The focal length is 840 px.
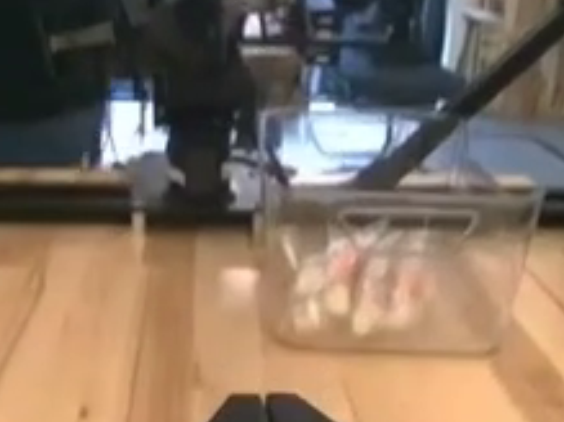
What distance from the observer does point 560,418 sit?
0.468 meters

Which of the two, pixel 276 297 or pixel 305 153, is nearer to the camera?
pixel 276 297

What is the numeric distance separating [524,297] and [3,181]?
0.495 metres

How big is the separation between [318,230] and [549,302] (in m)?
0.217

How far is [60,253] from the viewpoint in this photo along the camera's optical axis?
0.675 metres

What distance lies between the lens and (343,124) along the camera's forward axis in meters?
0.736

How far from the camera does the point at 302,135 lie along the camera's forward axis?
72.8 centimetres

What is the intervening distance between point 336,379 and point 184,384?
9.0cm

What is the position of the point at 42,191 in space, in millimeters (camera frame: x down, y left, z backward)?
(-18, 230, -786)

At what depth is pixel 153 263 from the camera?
665 mm

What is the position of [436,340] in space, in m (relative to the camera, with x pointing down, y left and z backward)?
(0.082, -0.096, -0.532)

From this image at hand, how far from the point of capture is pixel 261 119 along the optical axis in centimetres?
71.4

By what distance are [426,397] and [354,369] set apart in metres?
0.048

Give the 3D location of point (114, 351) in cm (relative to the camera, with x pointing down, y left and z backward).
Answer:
(8.9, 10.6, -51.7)

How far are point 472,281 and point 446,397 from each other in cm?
7.7

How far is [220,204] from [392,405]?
326 millimetres

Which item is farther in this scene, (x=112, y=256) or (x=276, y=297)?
(x=112, y=256)

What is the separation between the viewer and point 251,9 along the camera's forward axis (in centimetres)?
58.8

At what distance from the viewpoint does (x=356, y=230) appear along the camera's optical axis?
1.668 feet

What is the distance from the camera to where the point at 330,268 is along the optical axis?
1.688 ft
